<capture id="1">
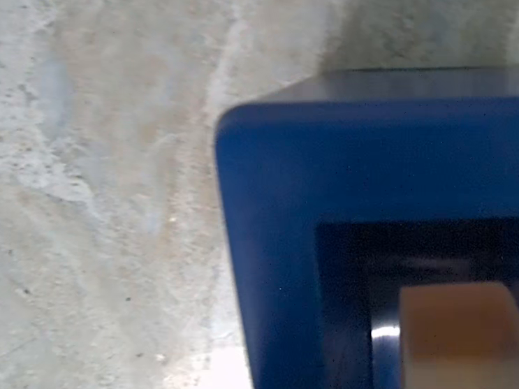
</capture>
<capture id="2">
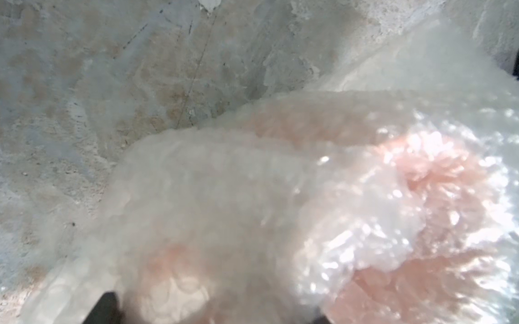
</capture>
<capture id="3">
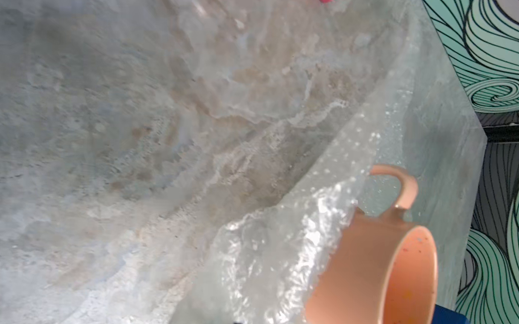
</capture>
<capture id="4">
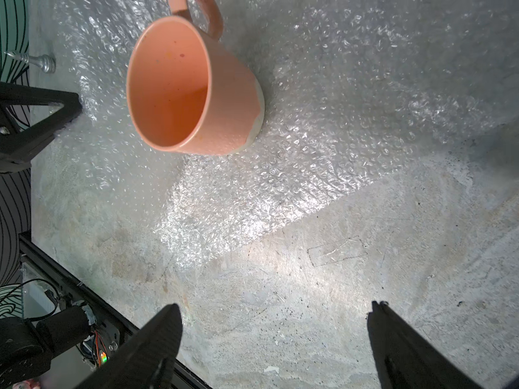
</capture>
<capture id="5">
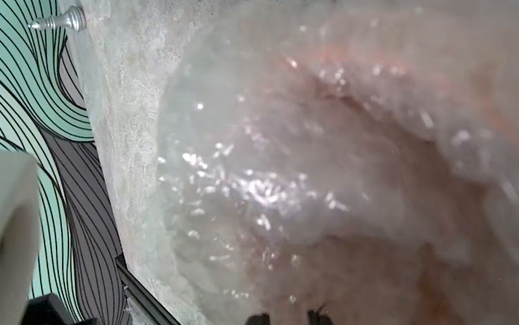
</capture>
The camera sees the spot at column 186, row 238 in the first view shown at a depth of 16 cm.
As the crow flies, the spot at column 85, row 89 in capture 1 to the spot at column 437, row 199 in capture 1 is 12 cm.
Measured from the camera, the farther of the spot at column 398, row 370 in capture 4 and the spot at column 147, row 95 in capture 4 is the spot at column 147, row 95 in capture 4.
